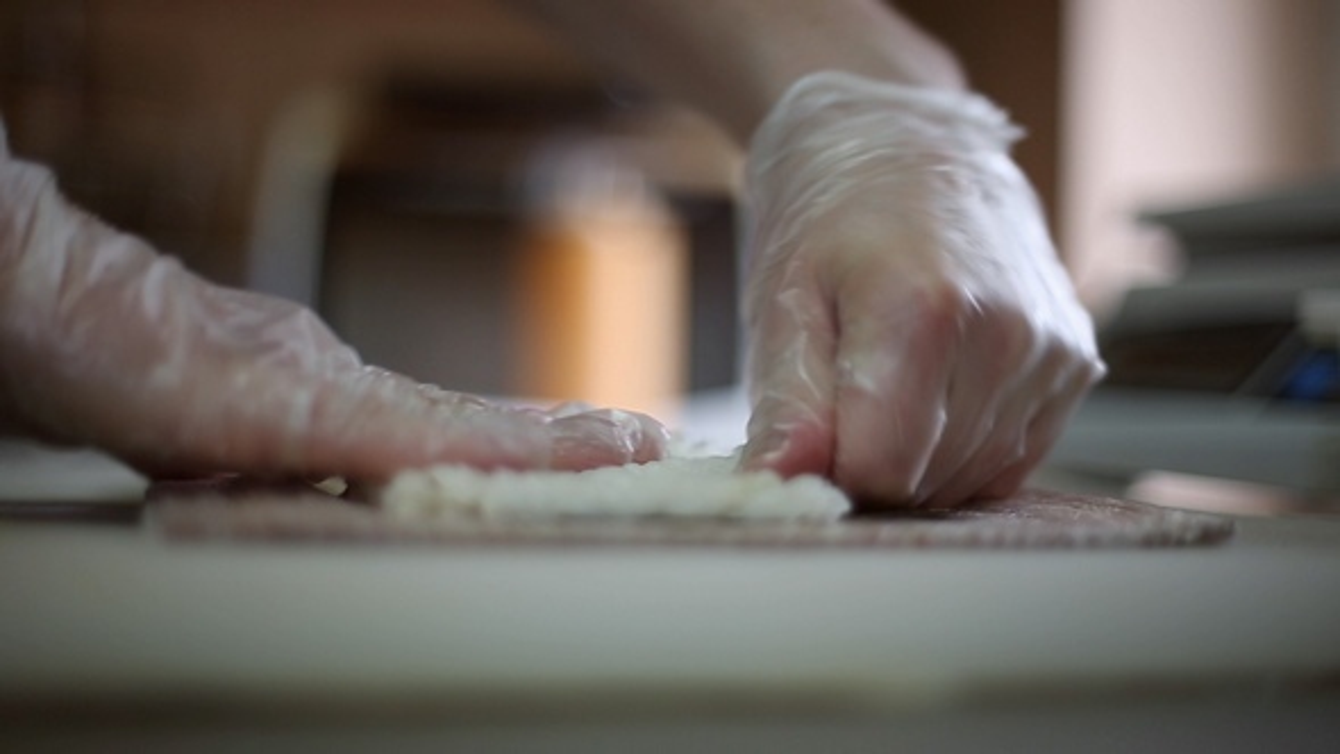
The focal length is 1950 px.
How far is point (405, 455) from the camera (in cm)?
46.8
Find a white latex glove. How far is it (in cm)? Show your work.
Position in the image: (902, 296)
Edge pixels: (843, 73), (957, 500)
Apparent size = √((957 - 843)² + (500 - 73)²) = 442 px
Real size ≈ 13.0 cm
Distance = focal length × real size / apparent size = 1950 × 13.0 / 442 = 57.4 cm
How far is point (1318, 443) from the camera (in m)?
0.72
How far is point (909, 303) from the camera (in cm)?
53.7
